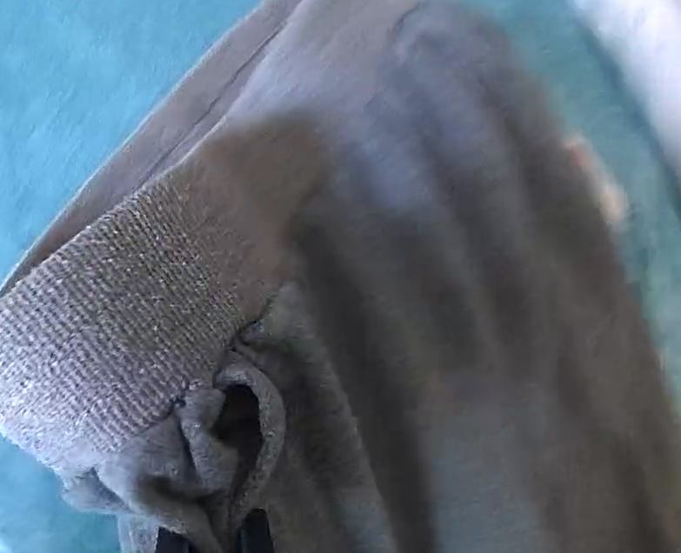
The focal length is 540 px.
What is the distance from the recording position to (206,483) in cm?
10.1

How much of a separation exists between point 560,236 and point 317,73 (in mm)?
115

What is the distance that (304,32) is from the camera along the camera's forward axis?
0.545ft

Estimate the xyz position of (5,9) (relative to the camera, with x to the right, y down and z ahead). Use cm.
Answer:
(-10.4, -10.0, 14.2)

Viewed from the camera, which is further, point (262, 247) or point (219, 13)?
point (219, 13)

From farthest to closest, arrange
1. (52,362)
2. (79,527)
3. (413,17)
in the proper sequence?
(413,17) > (79,527) > (52,362)

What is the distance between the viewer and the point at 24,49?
0.476 feet

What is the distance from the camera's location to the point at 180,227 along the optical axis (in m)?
0.115

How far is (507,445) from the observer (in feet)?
0.560

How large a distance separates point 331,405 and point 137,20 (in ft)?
0.494

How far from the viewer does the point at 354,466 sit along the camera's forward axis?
130 mm

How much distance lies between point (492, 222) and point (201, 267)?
4.46 inches

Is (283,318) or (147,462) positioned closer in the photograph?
(147,462)

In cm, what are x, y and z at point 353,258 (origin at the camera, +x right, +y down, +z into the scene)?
(0.4, -0.5, 16.0)

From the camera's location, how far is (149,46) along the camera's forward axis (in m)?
0.172

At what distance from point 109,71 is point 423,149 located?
0.358ft

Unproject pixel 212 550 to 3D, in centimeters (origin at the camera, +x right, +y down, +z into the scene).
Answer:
(-2.5, 5.6, 9.8)

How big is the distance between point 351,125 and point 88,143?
84 mm

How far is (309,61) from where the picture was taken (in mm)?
166

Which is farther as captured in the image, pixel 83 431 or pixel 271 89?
pixel 271 89

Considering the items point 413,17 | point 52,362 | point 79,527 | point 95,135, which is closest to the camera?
point 52,362

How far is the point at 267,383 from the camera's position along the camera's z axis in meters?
0.118

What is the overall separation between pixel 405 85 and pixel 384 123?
0.067 feet
